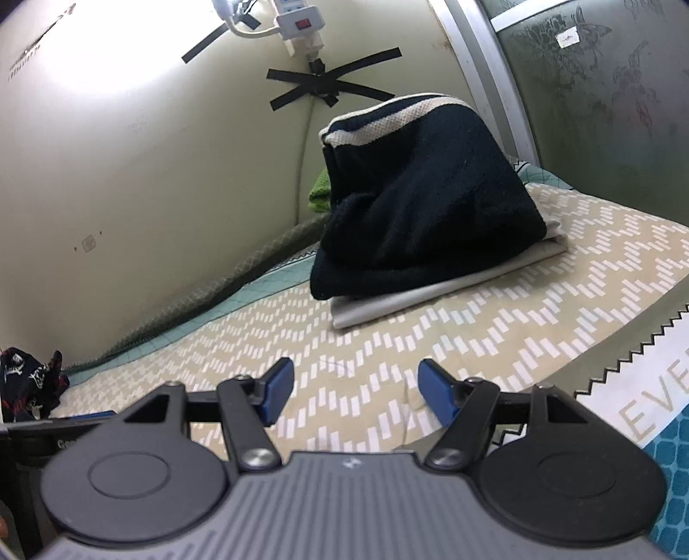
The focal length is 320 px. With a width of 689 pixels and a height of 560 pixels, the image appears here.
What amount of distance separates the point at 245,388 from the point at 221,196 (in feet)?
1.314

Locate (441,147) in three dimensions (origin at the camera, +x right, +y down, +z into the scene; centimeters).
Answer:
(6.3, -10.1, 20.7)

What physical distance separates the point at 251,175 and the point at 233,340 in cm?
25.8

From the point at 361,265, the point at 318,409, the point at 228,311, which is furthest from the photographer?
the point at 228,311

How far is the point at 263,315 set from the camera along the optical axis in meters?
0.295

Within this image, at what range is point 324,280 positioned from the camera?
0.688 feet

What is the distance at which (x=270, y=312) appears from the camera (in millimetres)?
295

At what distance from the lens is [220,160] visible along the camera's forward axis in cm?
40.1

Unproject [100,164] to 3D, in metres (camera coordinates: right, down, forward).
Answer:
(-0.412, -0.199, 0.357)

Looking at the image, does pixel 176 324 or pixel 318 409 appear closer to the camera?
pixel 318 409

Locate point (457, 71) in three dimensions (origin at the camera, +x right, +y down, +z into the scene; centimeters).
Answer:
(16.9, -35.3, 40.8)

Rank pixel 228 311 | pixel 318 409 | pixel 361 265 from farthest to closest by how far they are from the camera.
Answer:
pixel 228 311 → pixel 361 265 → pixel 318 409

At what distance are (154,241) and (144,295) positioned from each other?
0.095 m

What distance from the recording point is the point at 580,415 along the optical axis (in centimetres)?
6.2

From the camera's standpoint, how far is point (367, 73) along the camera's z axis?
1.293 ft

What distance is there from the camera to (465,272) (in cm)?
18.5

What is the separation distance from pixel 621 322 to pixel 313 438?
150mm

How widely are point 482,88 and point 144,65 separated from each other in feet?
1.782

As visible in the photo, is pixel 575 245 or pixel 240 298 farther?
pixel 240 298

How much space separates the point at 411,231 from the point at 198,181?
0.357 m

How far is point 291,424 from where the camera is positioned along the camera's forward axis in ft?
0.457

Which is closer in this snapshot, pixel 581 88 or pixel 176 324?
pixel 581 88

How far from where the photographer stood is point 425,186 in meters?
0.200
